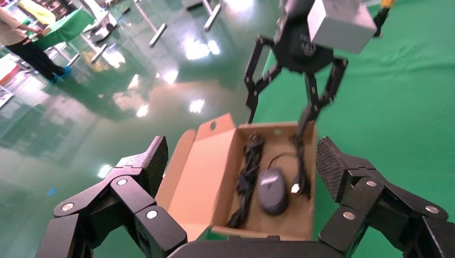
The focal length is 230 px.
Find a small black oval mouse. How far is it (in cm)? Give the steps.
Location: (270, 185)
Edges: (269, 168), (275, 215)
Size in pixels = sqrt((275 - 269)**2 + (215 - 168)**2) = 47 px
True size ~ 9.3 cm
Depth = focal length * true size / size in pixels = 230 * 9.3 / 47 = 45.5 cm
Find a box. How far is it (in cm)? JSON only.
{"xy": [198, 196], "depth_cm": 56.8}
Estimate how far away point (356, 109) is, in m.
0.524
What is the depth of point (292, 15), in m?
0.286
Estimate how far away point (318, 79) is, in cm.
62.9
